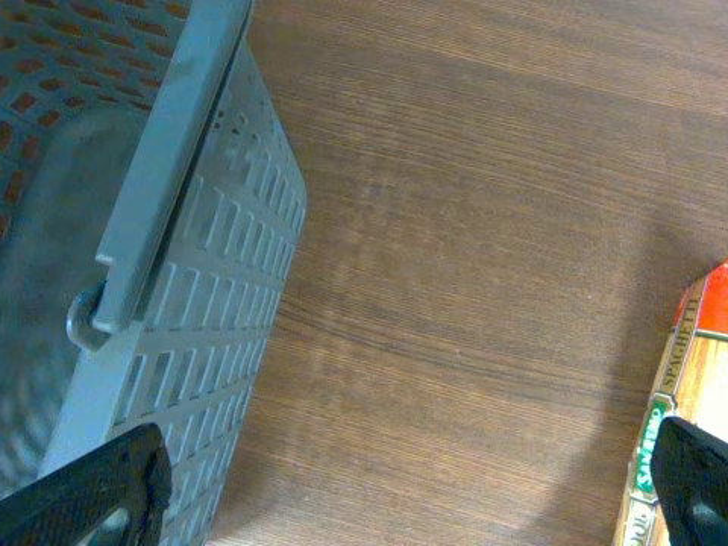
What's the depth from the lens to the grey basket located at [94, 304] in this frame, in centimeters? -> 15.6 centimeters
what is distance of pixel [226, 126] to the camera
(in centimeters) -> 22.1 centimeters
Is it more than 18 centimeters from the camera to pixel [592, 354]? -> Yes
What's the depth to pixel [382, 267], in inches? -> 16.6 inches
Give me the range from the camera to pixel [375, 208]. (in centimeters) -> 43.1 centimeters
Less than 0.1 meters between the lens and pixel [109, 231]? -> No
